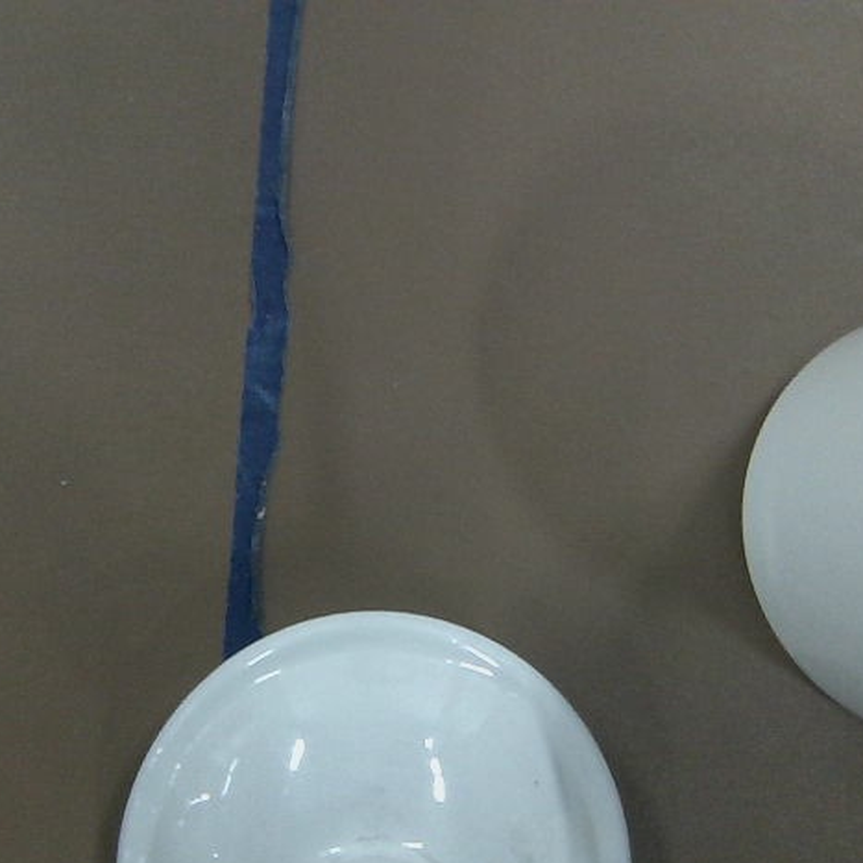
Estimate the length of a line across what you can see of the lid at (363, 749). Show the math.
Actual size: about 9.4 cm
Edges: (150, 749), (597, 749)
Apparent size = 597 - 150 = 447 px
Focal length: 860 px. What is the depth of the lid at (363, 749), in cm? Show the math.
Distance from the camera = focal length * actual size / apparent size = 860 * 9.4 / 447 = 18.1 cm
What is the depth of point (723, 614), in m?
0.20
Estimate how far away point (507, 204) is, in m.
0.20
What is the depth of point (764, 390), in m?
0.20
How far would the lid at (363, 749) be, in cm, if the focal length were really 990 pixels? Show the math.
Distance from the camera = focal length * actual size / apparent size = 990 * 9.4 / 447 = 20.8 cm
